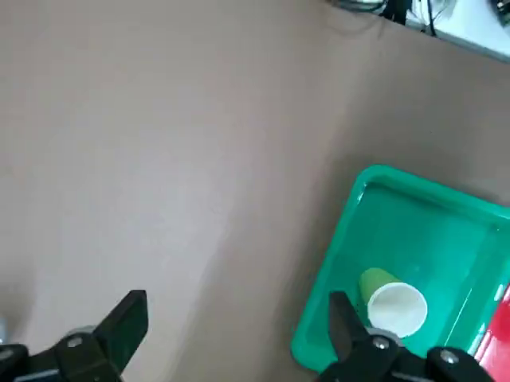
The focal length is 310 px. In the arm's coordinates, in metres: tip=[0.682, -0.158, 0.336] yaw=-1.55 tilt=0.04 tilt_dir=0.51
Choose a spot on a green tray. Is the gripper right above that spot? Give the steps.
Green tray: at (351, 239)
Spot straight below the gripper: (258, 208)
Error right in the picture ≈ 0.144 m
Error up in the picture ≈ -0.050 m
Picture right, in the arm's axes = (cos(yaw), sin(yaw)) = (cos(-1.55), sin(-1.55)) = (0.021, -1.000)
Picture up, in the arm's axes = (-sin(yaw), cos(yaw)) = (1.000, 0.021)
Move = error right * picture right + error up * picture up = 0.144 * (0.021, -1.000) + (-0.050) * (1.000, 0.021) = (-0.047, -0.145) m
Goal = tip + move = (0.682, -0.158) + (-0.047, -0.145) = (0.635, -0.303) m
Distance to move = sqrt((-0.047)^2 + (-0.145)^2) = 0.152 m
Lined up (within 0.02 m)? 0.152 >= 0.02, so no
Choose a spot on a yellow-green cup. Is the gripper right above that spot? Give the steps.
Yellow-green cup: at (392, 305)
Spot straight below the gripper: (258, 208)
Error right in the picture ≈ 0.176 m
Error up in the picture ≈ -0.116 m
Picture right, in the arm's axes = (cos(yaw), sin(yaw)) = (cos(-1.55), sin(-1.55)) = (0.021, -1.000)
Picture up, in the arm's axes = (-sin(yaw), cos(yaw)) = (1.000, 0.021)
Move = error right * picture right + error up * picture up = 0.176 * (0.021, -1.000) + (-0.116) * (1.000, 0.021) = (-0.112, -0.178) m
Goal = tip + move = (0.682, -0.158) + (-0.112, -0.178) = (0.570, -0.336) m
Distance to move = sqrt((-0.112)^2 + (-0.178)^2) = 0.210 m
Lined up (within 0.02 m)? 0.210 >= 0.02, so no
